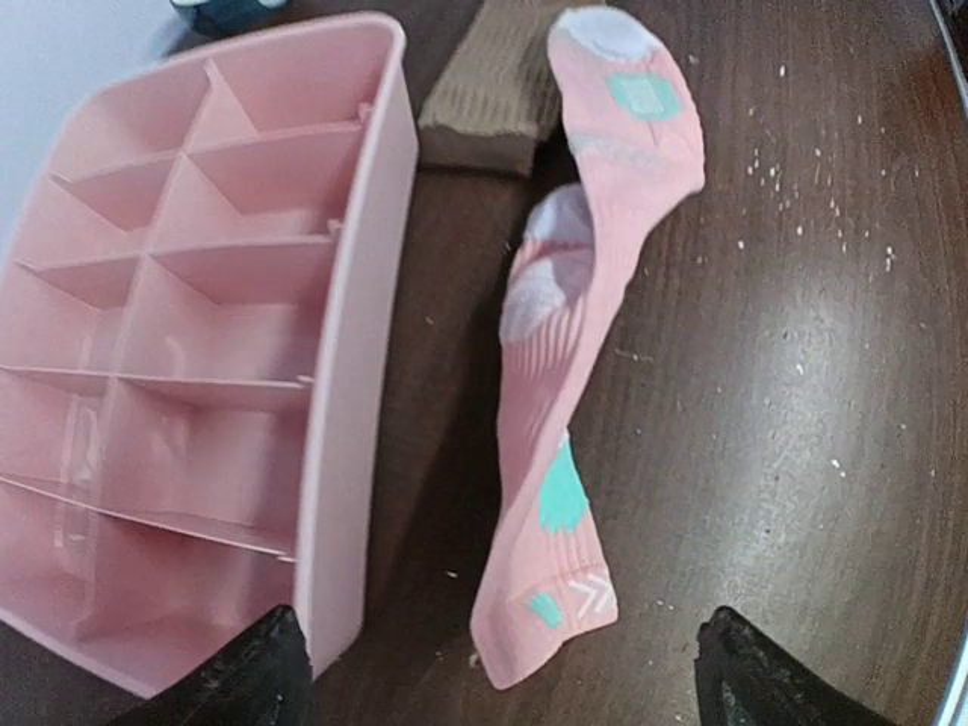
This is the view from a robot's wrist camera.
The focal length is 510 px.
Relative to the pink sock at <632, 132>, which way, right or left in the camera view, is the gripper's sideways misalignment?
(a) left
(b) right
a
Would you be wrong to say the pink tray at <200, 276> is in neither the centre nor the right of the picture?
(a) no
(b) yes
a
